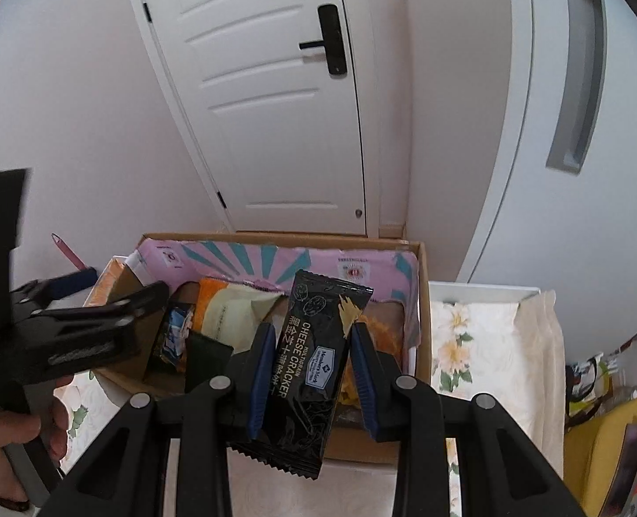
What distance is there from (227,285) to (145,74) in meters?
1.104

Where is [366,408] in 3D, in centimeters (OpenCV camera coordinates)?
(1.6, 4.8, 7.7)

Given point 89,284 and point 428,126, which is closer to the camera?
point 89,284

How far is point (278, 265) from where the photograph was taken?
26.4cm

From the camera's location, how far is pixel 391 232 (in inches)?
52.30

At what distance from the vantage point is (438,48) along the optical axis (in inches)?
11.64

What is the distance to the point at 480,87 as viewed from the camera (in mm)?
182

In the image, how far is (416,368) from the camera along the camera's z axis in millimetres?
162

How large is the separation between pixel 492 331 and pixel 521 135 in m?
0.208

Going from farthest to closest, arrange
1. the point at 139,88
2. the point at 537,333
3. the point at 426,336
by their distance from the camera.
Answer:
the point at 139,88
the point at 537,333
the point at 426,336

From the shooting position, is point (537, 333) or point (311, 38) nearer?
point (537, 333)

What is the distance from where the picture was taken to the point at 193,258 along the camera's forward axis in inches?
11.42

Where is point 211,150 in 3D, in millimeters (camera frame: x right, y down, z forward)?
(-499, -509, 1125)

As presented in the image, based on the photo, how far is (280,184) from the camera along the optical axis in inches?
48.31

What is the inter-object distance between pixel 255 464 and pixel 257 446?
0.560 ft

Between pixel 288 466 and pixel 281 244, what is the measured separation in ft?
0.608

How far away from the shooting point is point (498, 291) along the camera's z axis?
251mm

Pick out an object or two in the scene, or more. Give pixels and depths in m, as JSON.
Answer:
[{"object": "black cheese cracker packet", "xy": [310, 372], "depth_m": 0.108}]
